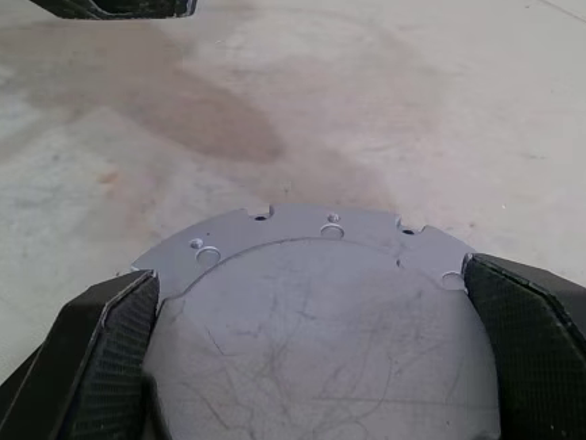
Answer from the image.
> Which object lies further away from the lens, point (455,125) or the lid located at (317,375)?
point (455,125)
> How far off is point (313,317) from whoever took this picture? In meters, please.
0.097 m
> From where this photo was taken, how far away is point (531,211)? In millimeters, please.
178 mm
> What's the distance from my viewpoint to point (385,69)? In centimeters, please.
23.6 cm
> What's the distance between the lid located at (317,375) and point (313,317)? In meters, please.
0.012 m
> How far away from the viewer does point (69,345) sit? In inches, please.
2.7 in
